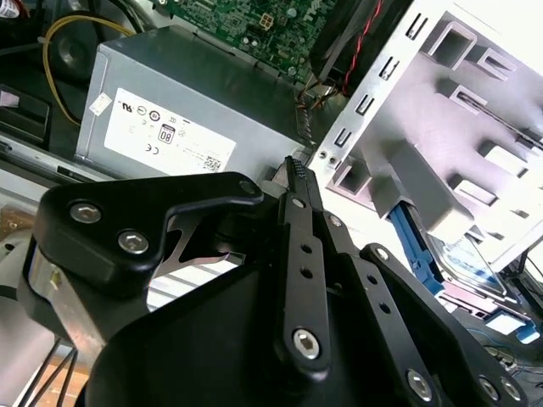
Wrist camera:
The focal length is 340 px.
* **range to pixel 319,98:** 10.1 inches
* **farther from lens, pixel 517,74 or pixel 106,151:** Pixel 517,74
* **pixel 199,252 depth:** 4.2 inches
